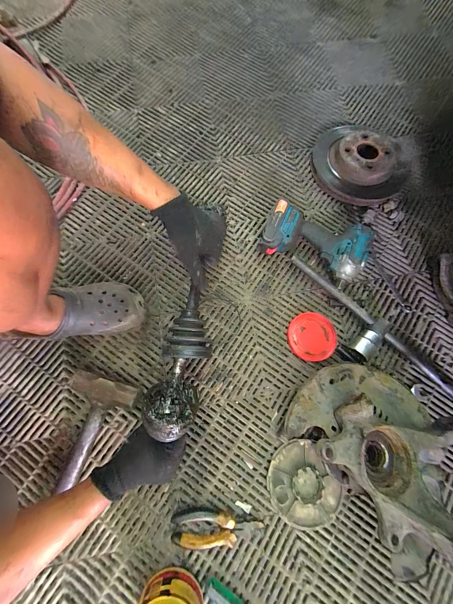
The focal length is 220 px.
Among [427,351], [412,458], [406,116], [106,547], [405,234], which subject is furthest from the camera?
[406,116]

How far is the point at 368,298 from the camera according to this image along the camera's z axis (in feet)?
1.683

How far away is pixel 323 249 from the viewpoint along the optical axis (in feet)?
1.601

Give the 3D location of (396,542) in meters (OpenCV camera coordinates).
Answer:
(0.229, 0.324, 0.301)

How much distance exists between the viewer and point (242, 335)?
0.490m

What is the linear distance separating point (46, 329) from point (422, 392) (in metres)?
0.729

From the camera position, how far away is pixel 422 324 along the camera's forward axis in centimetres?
49.3

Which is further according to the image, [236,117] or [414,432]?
[236,117]

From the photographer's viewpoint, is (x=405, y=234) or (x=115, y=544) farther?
(x=405, y=234)

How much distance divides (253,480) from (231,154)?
2.462 ft

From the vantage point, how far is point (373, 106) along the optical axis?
62.6cm

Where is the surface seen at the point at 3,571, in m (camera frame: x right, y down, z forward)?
(-0.231, 0.279, 0.232)

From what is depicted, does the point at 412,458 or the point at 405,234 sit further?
the point at 405,234

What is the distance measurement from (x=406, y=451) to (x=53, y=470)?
0.601 meters

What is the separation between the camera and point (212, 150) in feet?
1.974

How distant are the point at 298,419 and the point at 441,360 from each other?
35.9 centimetres

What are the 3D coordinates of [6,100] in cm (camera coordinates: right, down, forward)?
(-20.2, -18.5, 20.6)

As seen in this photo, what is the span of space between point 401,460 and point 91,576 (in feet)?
1.774

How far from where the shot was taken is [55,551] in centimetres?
26.6

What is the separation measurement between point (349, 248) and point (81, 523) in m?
0.628

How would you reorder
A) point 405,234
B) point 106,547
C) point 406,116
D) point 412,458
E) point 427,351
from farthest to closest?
point 406,116 > point 405,234 > point 427,351 > point 106,547 > point 412,458

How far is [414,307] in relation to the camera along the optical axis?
0.499 meters

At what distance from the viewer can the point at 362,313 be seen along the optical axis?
466 millimetres
